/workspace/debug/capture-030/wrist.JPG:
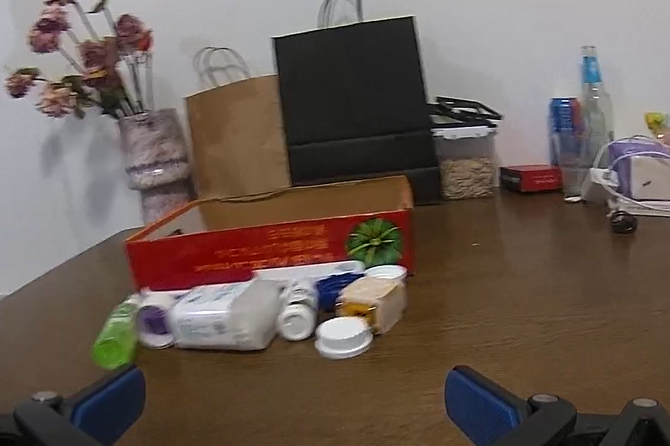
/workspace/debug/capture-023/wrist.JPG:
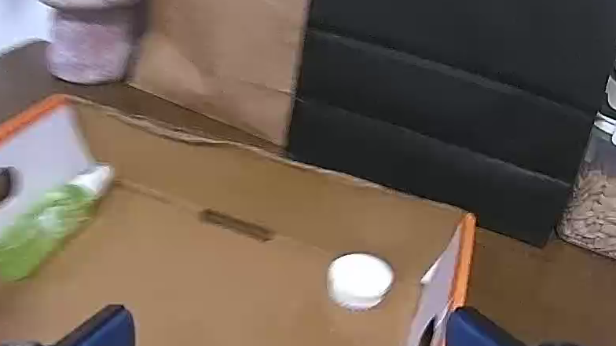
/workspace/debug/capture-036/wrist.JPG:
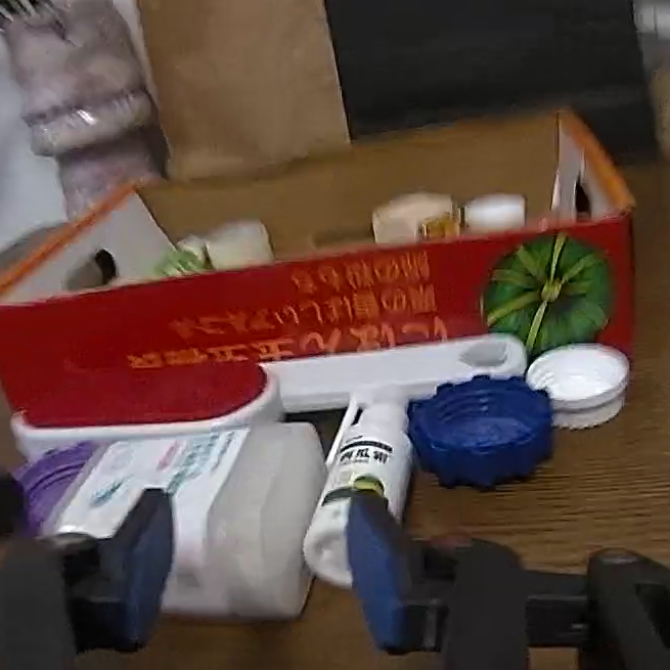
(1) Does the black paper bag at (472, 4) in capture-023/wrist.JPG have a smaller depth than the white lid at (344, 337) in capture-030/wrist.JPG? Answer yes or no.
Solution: No
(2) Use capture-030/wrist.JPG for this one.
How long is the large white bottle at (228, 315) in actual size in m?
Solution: About 0.095 m
